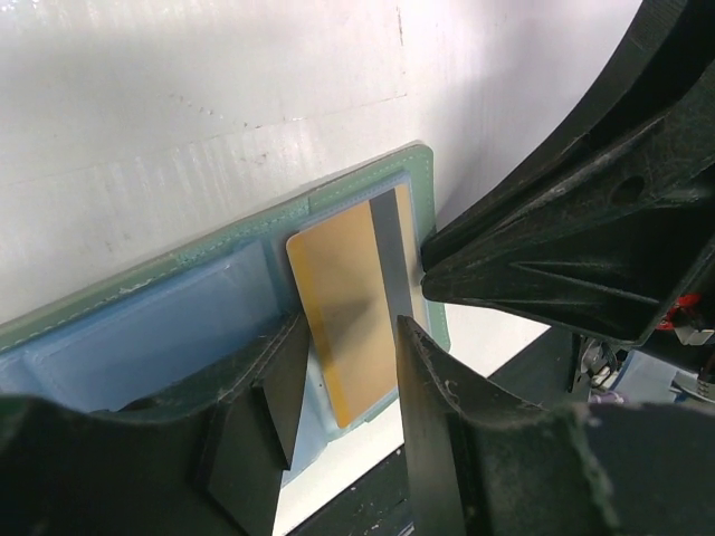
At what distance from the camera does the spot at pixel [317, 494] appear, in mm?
It's roughly 197 millimetres from the lens.

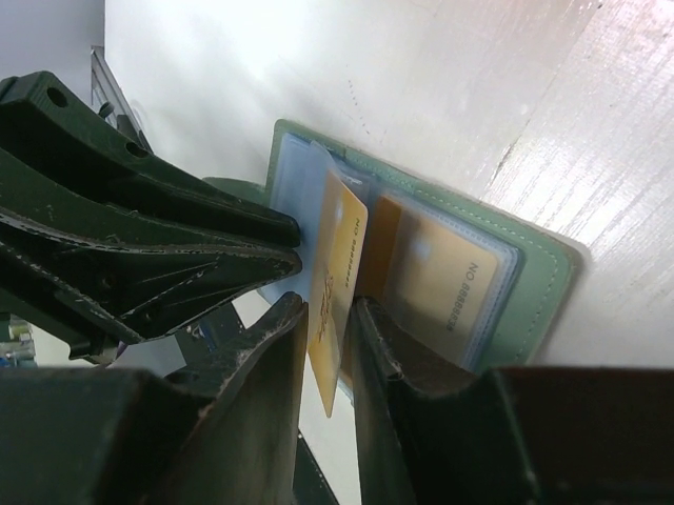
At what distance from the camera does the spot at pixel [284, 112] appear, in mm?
It's roughly 215 millimetres from the lens.

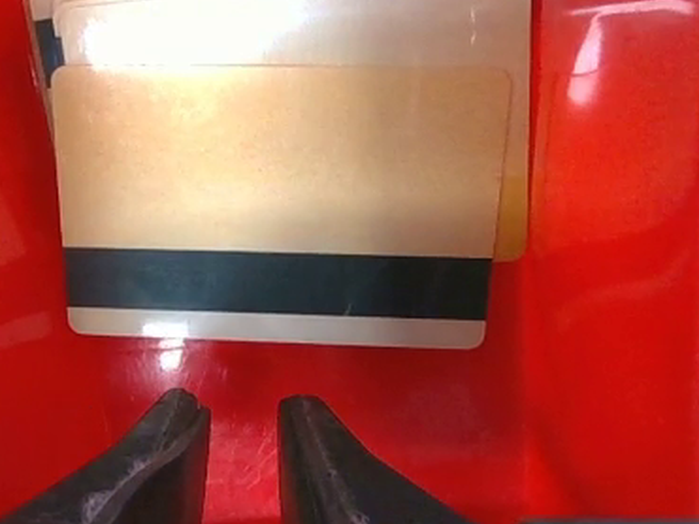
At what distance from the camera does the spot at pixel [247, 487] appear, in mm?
It's roughly 172 millimetres from the lens.

